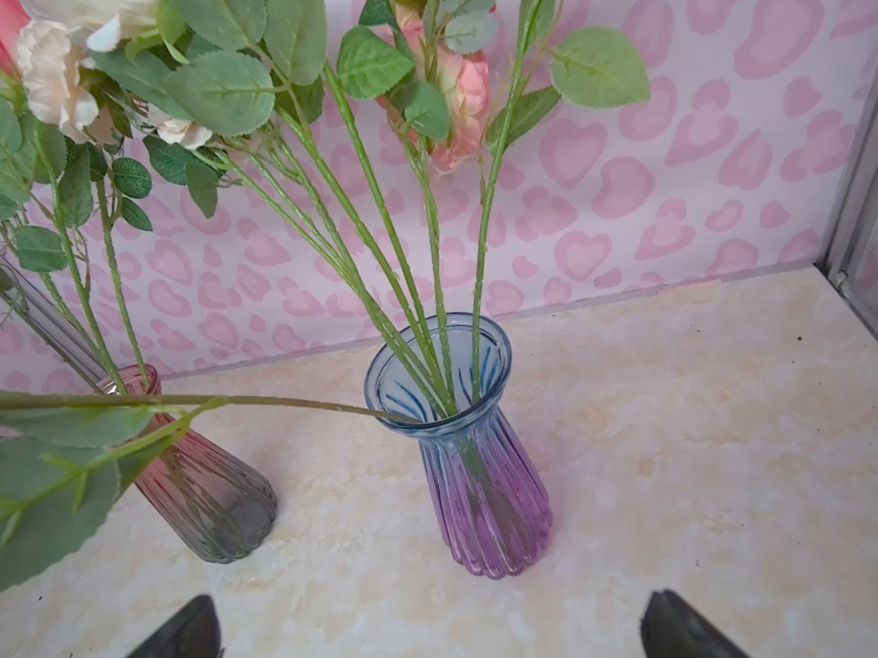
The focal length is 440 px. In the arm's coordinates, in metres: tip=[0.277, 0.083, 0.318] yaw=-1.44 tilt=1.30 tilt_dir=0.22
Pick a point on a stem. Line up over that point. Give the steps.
Stem: at (526, 24)
Spot straight below the gripper: below the picture
Error right in the picture ≈ 0.073 m
Error up in the picture ≈ 0.252 m
Picture right, in the arm's axes = (cos(yaw), sin(yaw)) = (cos(-1.44), sin(-1.44)) = (0.130, -0.991)
Picture up, in the arm's axes = (-sin(yaw), cos(yaw)) = (0.991, 0.130)
Move = error right × picture right + error up × picture up = 0.073 × (0.130, -0.991) + 0.252 × (0.991, 0.130) = (0.259, -0.040) m
New position = tip + move = (0.277, 0.083) + (0.259, -0.040) = (0.536, 0.043) m
Length of the move = √(0.259² + (-0.040)²) = 0.262 m
Lined up already (within 0.02 m)? 0.262 ≥ 0.02, so no
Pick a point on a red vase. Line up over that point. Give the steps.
Red vase: at (215, 501)
Spot straight below the gripper: below the picture
Error right in the picture ≈ -0.306 m
Error up in the picture ≈ 0.212 m
Picture right, in the arm's axes = (cos(yaw), sin(yaw)) = (cos(-1.44), sin(-1.44)) = (0.130, -0.991)
Picture up, in the arm's axes = (-sin(yaw), cos(yaw)) = (0.991, 0.130)
Move = error right × picture right + error up × picture up = -0.306 × (0.130, -0.991) + 0.212 × (0.991, 0.130) = (0.170, 0.331) m
New position = tip + move = (0.277, 0.083) + (0.170, 0.331) = (0.447, 0.414) m
Length of the move = √(0.170² + 0.331²) = 0.372 m
Lined up already (within 0.02 m)? 0.372 ≥ 0.02, so no
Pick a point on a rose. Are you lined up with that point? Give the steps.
Rose: at (0, 19)
Spot straight below the gripper: below the picture
Error right in the picture ≈ -0.221 m
Error up in the picture ≈ 0.293 m
Picture right, in the arm's axes = (cos(yaw), sin(yaw)) = (cos(-1.44), sin(-1.44)) = (0.130, -0.991)
Picture up, in the arm's axes = (-sin(yaw), cos(yaw)) = (0.991, 0.130)
Move = error right × picture right + error up × picture up = -0.221 × (0.130, -0.991) + 0.293 × (0.991, 0.130) = (0.262, 0.257) m
New position = tip + move = (0.277, 0.083) + (0.262, 0.257) = (0.539, 0.340) m
Length of the move = √(0.262² + 0.257²) = 0.367 m
Lined up (within 0.02 m)? 0.367 ≥ 0.02, so no
